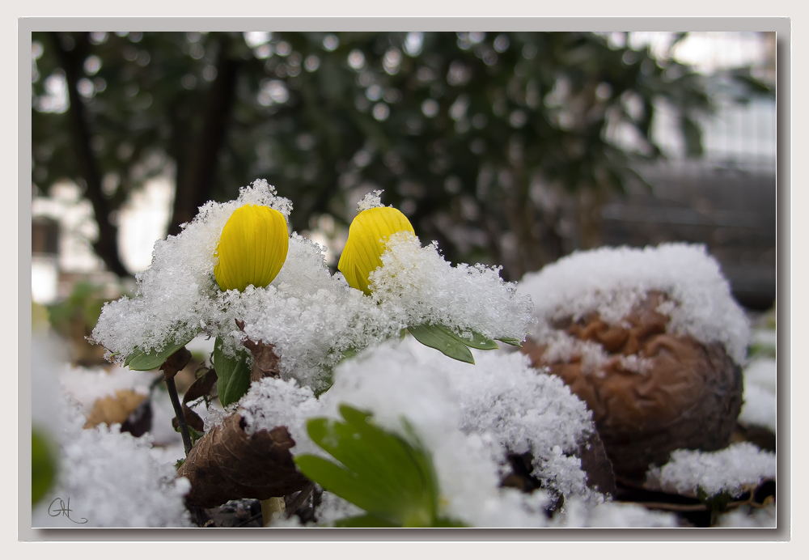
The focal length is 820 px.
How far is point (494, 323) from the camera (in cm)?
12.6
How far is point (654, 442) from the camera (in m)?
0.167
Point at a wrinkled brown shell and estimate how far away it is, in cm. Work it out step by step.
Position in the image: (654, 394)
Edges: (527, 341), (734, 426)
Size in pixels = √((734 - 527)² + (426 - 341)²) = 224 px
Real size ≈ 4.6 cm
Distance from the camera = focal length × real size / size in pixels = 820 × 4.6 / 224 = 16.8 cm
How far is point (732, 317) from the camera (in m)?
0.176
